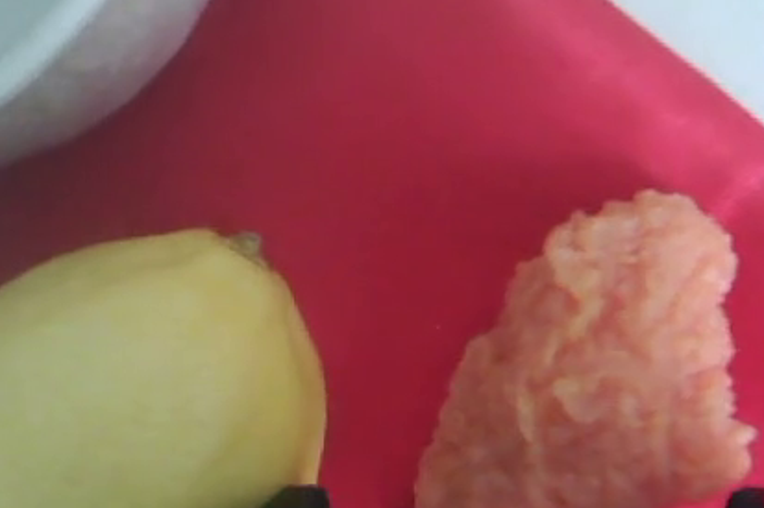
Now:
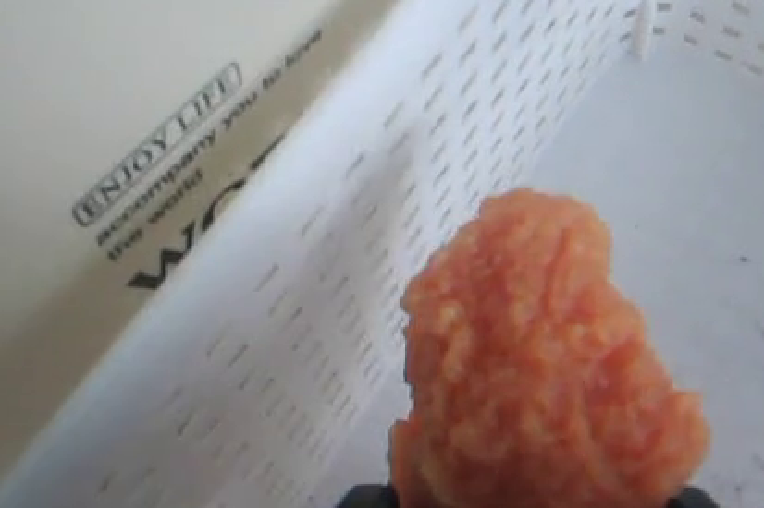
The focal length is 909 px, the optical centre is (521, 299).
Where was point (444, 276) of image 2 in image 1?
moved
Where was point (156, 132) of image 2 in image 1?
out of view
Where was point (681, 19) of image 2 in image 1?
out of view
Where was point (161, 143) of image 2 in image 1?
out of view
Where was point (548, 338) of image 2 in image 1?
moved
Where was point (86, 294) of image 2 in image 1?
out of view
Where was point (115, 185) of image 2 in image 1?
out of view
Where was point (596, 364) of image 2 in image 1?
moved
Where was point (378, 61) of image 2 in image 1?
out of view
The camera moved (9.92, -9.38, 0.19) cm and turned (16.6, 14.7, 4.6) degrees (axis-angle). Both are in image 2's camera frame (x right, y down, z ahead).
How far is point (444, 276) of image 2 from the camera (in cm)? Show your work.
Same point in image 1: it moved, so can't triangulate
Depth by eye: about 11.6 cm
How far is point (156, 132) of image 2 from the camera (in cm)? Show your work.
Same point in image 1: out of view, so can't triangulate
Depth by eye: about 11.2 cm
